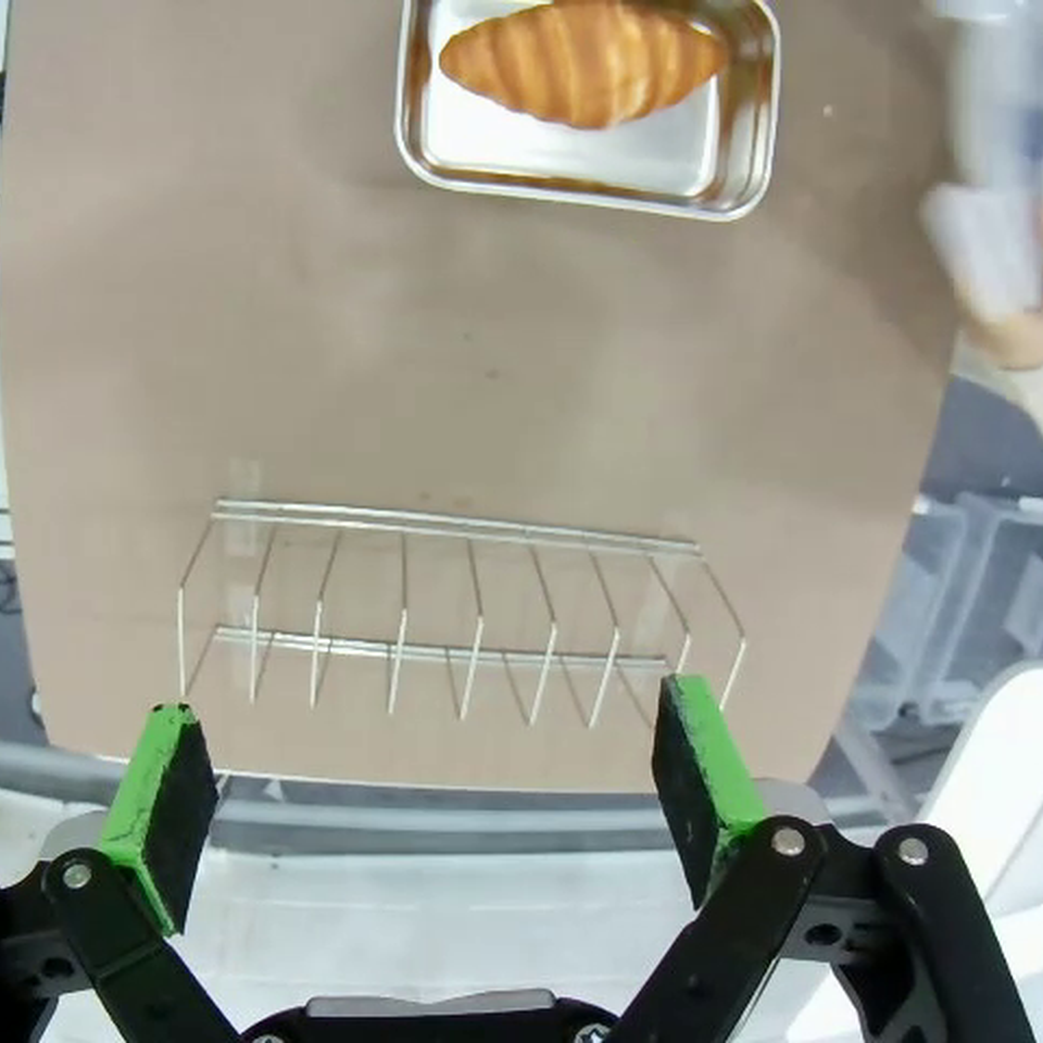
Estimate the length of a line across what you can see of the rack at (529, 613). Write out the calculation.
Physical span ≈ 38.0 cm
Edge pixels: (179, 597), (745, 638)
Apparent span = √((745 − 179)² + (638 − 597)²) = 567 px
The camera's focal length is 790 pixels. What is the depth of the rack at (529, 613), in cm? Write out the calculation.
Distance = focal length × physical span / apparent span = 790 × 38.0 / 567 = 52.9 cm
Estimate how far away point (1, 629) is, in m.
1.49
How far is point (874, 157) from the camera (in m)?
0.39
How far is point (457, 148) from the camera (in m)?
0.38
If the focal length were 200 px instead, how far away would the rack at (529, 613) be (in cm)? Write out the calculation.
Distance = focal length × physical span / apparent span = 200 × 38.0 / 567 = 13.4 cm
